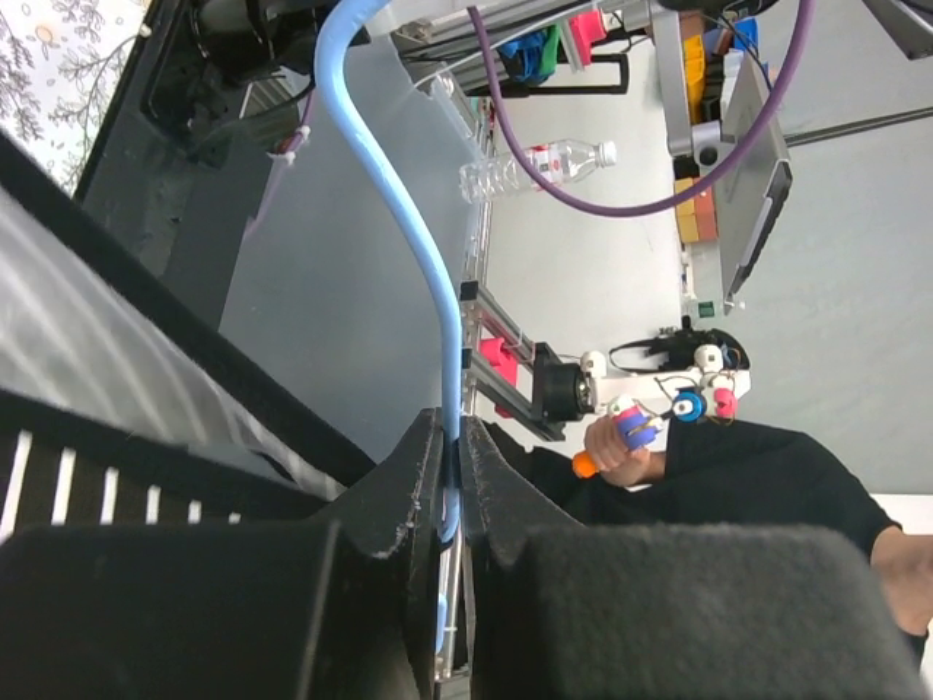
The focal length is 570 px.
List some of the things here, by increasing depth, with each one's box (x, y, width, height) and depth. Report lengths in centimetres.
- floral fabric: [0, 0, 152, 194], 34.5 cm
- silver laptop: [714, 54, 78, 255], 63.0 cm
- clear plastic bottle: [461, 140, 156, 63], 78.6 cm

